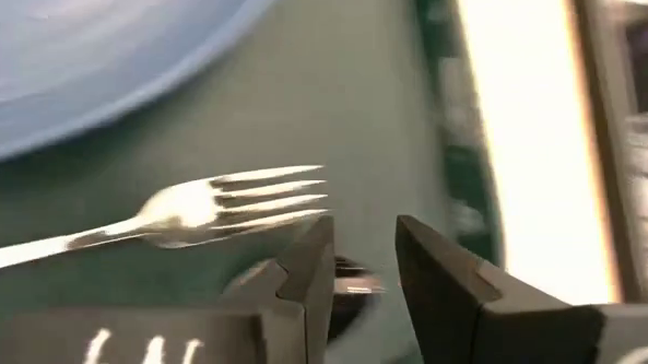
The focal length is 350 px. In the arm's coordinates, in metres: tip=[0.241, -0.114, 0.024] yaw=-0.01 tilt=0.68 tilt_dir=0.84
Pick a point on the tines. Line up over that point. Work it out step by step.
Tines: pixel (252, 194)
Spot straight below the gripper: (313, 225)
Gap right in the picture ≈ -0.025 m
Gap up in the picture ≈ 0.011 m
Picture right, in the arm's axes = (cos(yaw), sin(yaw)) = (cos(-0.01), sin(-0.01)) = (1.000, -0.010)
Picture up, in the arm's axes = (-sin(yaw), cos(yaw)) = (0.010, 1.000)
Move = gap right × picture right + gap up × picture up = -0.025 × (1.000, -0.010) + 0.011 × (0.010, 1.000) = (-0.025, 0.011) m
Target = tip + move = (0.241, -0.114) + (-0.025, 0.011) = (0.216, -0.103) m
Length of the move = √((-0.025)² + 0.011²) = 0.027 m
Already lined up (within 0.02 m)? 0.027 ≥ 0.02, so no
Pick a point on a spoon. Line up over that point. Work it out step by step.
Spoon: pixel (352, 283)
Spot straight below the gripper: (313, 225)
Gap right in the picture ≈ 0.007 m
Gap up in the picture ≈ -0.021 m
Picture right, in the arm's axes = (cos(yaw), sin(yaw)) = (cos(-0.01), sin(-0.01)) = (1.000, -0.010)
Picture up, in the arm's axes = (-sin(yaw), cos(yaw)) = (0.010, 1.000)
Move = gap right × picture right + gap up × picture up = 0.007 × (1.000, -0.010) + (-0.021) × (0.010, 1.000) = (0.007, -0.021) m
Target = tip + move = (0.241, -0.114) + (0.007, -0.021) = (0.248, -0.135) m
Length of the move = √(0.007² + (-0.021)²) = 0.022 m
Already lined up (within 0.02 m)? 0.022 ≥ 0.02, so no
